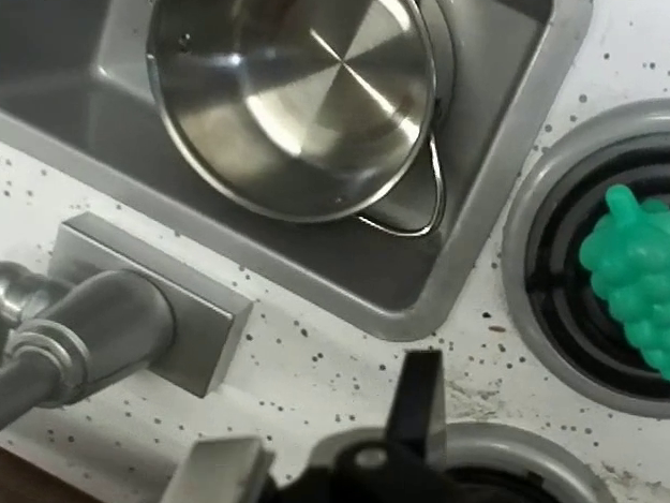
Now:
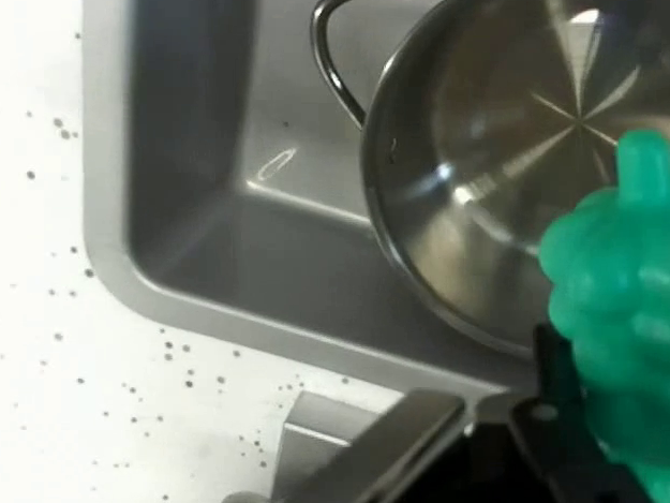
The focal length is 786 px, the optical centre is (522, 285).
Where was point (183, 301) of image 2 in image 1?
[11, 123]
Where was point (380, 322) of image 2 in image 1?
[156, 170]
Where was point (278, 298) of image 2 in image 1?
[85, 138]
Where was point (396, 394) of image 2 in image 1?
[155, 223]
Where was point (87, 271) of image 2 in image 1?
out of view
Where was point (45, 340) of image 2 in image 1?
out of view
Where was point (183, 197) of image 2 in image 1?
[35, 54]
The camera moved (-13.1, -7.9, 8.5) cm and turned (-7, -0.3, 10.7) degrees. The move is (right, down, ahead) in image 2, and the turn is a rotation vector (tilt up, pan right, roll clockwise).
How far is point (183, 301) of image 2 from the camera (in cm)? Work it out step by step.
In image 1: (11, 123)
Lens distortion: small
Without the rotation = (11, 123) rotated by (7, 0.3, -10.7) degrees = (-27, 122)
Shift in x = -27 - 183 = -210 px
Pixels from centre = -27 - 522 = -549 px
Depth = (focal length * move right - pixels from centre * move ahead) / shift = (786 * (-13.1) - (-549) * 8.5) / (-210) = (-10296.6 - (-4666.5)) / (-210) = -5630.1 / (-210) = 26.8 cm
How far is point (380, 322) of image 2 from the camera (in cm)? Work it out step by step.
In image 1: (156, 170)
Lens distortion: small
Without the rotation = (156, 170) rotated by (7, 0.3, -10.7) degrees = (129, 142)
Shift in x = 129 - 380 = -251 px
Pixels from centre = 129 - 522 = -393 px
Depth = (focal length * move right - pixels from centre * move ahead) / shift = (786 * (-13.1) - (-393) * 8.5) / (-251) = (-10296.6 - (-3340.5)) / (-251) = -6956.1 / (-251) = 27.7 cm
